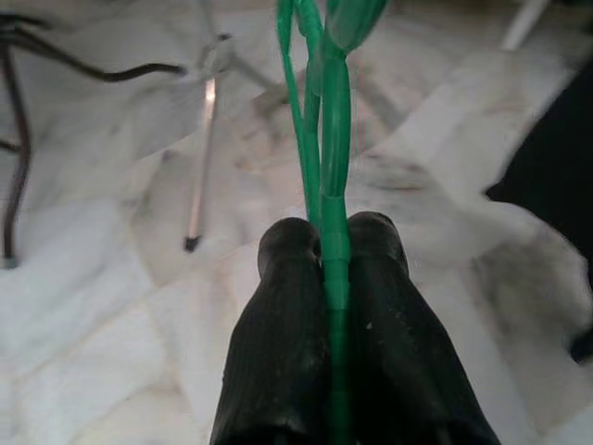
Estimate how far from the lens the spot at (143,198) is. Roughly 805 millimeters.
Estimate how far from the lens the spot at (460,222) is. Roughly 802 millimeters.
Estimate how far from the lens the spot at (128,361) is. Roughly 661 millimeters.
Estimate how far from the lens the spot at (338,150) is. Roughly 83 millimeters.
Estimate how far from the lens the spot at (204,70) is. Roughly 572 millimeters.
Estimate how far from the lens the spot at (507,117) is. Roughly 901 millimeters.
